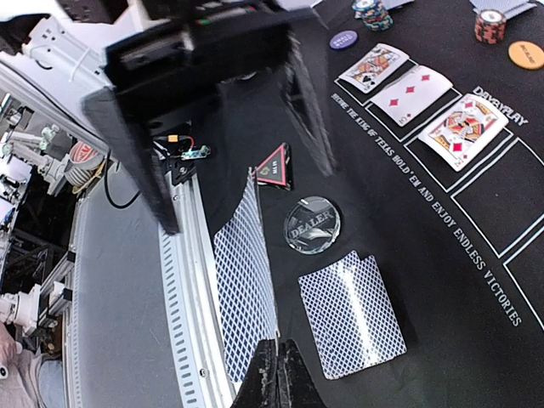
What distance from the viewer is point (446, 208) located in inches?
8.84

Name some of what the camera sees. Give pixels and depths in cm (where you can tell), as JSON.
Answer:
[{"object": "grey-blue-backed card", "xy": [247, 281]}, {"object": "dealer disc", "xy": [312, 224], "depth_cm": 28.9}]

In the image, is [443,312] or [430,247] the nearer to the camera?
[443,312]

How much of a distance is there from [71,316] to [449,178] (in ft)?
2.512

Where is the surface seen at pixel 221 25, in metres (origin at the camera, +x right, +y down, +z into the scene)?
(-0.025, -0.086, 0.121)

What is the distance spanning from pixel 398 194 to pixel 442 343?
0.463ft

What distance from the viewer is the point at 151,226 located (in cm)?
46.4

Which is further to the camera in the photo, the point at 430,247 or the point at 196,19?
the point at 430,247

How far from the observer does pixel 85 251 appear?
23.85 inches

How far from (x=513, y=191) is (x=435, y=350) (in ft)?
0.492

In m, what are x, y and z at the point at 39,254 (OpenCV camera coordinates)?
(-2.852, 0.631, 2.689)

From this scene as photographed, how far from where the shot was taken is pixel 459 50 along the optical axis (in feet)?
0.906

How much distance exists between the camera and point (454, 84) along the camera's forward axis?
0.265 m

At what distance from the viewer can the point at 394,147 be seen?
280mm

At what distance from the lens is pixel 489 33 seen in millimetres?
244

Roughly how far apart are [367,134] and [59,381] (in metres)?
0.867

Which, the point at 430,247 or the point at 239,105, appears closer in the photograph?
the point at 430,247

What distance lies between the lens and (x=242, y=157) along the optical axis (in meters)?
0.404
